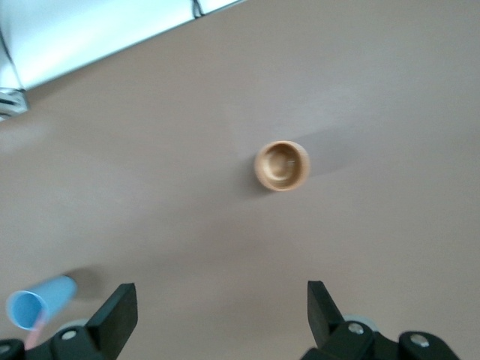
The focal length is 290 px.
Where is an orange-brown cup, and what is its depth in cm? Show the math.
Location: (282, 163)
Opposite edges: (254, 166), (309, 166)
Span in pixels = 309 - 254 = 55 px
Real span ~ 10.4 cm
Depth = focal length * real span / span in pixels = 290 * 10.4 / 55 = 54.8 cm
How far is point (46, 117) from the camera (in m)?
0.627
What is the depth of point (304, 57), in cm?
55.8
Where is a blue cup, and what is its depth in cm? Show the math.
Location: (49, 296)
Opposite edges: (35, 285), (50, 318)
Span in pixels = sqrt((50 - 35)**2 + (318 - 285)**2) = 36 px
Real span ~ 7.3 cm
Depth = focal length * real span / span in pixels = 290 * 7.3 / 36 = 58.8 cm
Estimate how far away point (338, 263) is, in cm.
59.3
